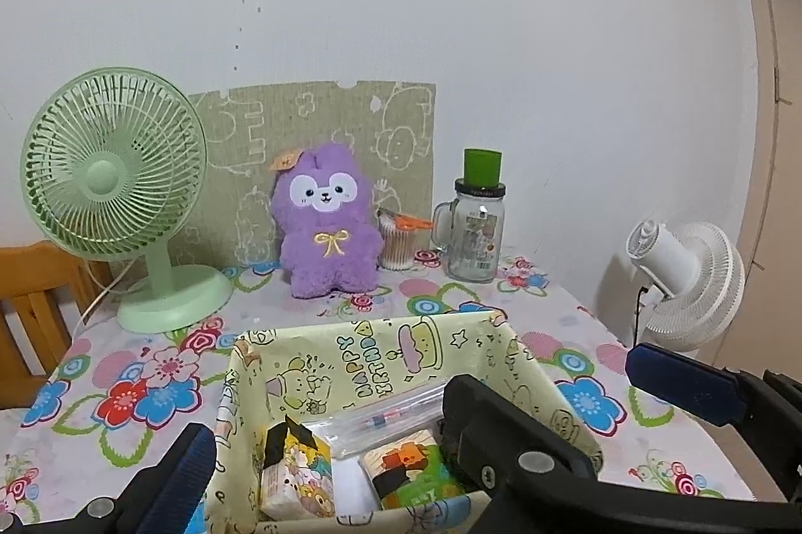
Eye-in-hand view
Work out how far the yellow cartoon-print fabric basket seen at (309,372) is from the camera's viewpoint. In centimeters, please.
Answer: 27.9 centimeters
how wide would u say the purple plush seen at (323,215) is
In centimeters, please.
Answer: 12.6 centimeters
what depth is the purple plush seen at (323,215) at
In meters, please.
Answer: 0.486 meters
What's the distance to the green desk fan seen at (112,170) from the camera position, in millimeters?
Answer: 303 millimeters
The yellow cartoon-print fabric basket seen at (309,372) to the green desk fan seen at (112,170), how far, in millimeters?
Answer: 272 millimeters
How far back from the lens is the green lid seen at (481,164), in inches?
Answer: 18.2 inches
